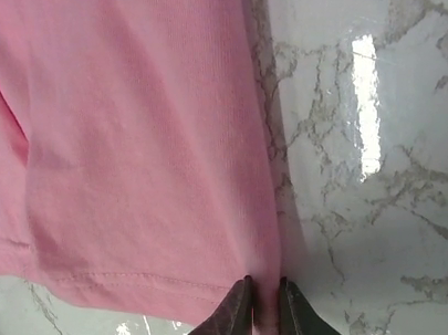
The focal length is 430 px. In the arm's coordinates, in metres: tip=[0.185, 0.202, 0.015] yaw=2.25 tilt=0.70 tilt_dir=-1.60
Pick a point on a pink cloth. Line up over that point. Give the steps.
Pink cloth: at (92, 140)
Going straight down, the gripper lands at: (265, 290)
Offset right in the picture: about -0.073 m
Offset up in the picture: about 0.045 m
Picture right, in the arm's axes = (cos(yaw), sin(yaw)) = (cos(2.25), sin(2.25)) = (-0.628, 0.778)
Picture up, in the arm's axes = (-sin(yaw), cos(yaw)) = (-0.778, -0.628)
Move = offset right * picture right + offset up * picture up = -0.073 * (-0.628, 0.778) + 0.045 * (-0.778, -0.628) = (0.011, -0.085) m
Goal = tip + move = (0.185, 0.202) + (0.011, -0.085) = (0.196, 0.117) m
Length of the move = sqrt(0.011^2 + (-0.085)^2) = 0.086 m
Already lined up (within 0.02 m)? 0.086 >= 0.02, so no
